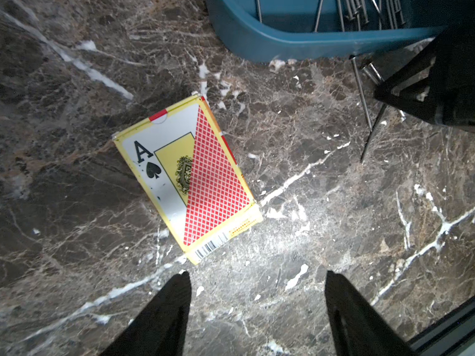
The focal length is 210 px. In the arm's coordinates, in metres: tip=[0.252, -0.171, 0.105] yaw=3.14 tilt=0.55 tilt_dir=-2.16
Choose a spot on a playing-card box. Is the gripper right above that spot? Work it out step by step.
Playing-card box: pixel (174, 149)
Spot straight below the gripper: (229, 231)
Offset right in the picture ~ -0.039 m
Offset up in the picture ~ 0.060 m
Picture right, in the arm's axes = (cos(yaw), sin(yaw)) = (cos(3.14), sin(3.14)) = (-1.000, 0.002)
Picture up, in the arm's axes = (-sin(yaw), cos(yaw)) = (-0.002, -1.000)
Move = offset right * picture right + offset up * picture up = -0.039 * (-1.000, 0.002) + 0.060 * (-0.002, -1.000) = (0.039, -0.060) m
Target = tip + move = (0.252, -0.171) + (0.039, -0.060) = (0.291, -0.231) m
Length of the move = sqrt(0.039**2 + (-0.060)**2) = 0.072 m
Lined up (within 0.02 m)? 0.072 >= 0.02, so no
